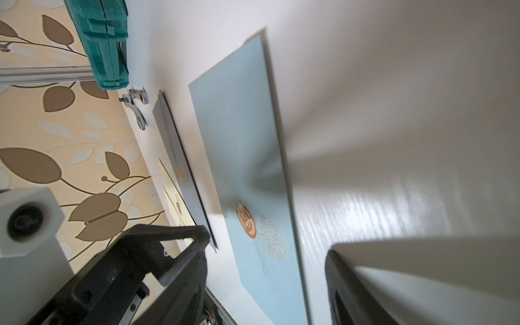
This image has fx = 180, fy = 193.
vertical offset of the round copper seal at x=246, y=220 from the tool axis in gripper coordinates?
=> 2.6 cm down
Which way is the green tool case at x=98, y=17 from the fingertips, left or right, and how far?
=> 21.2 cm to the left
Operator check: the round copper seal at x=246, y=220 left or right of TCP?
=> left
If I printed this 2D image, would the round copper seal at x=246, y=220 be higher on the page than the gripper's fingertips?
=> yes
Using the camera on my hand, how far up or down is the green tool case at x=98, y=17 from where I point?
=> 13.5 cm up
